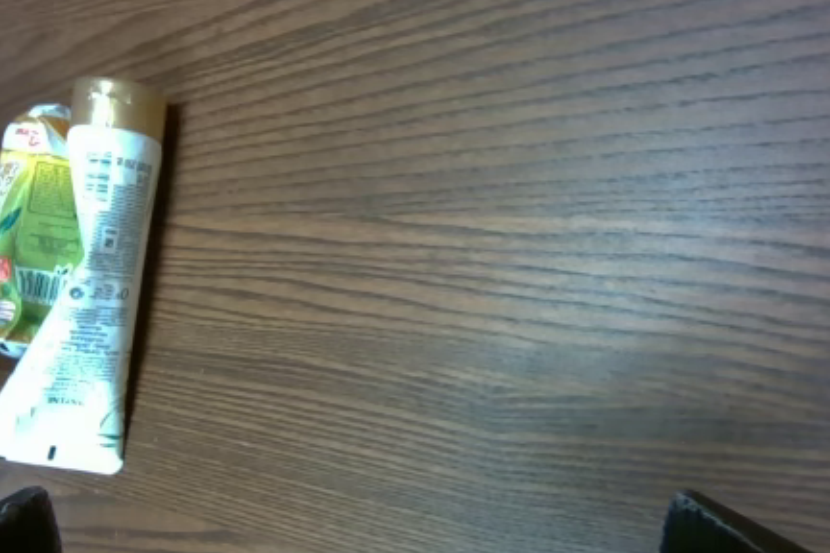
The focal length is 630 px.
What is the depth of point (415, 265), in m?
0.284
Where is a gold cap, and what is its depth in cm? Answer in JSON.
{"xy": [120, 104], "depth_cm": 31.3}
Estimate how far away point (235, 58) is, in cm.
33.2
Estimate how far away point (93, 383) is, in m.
0.328
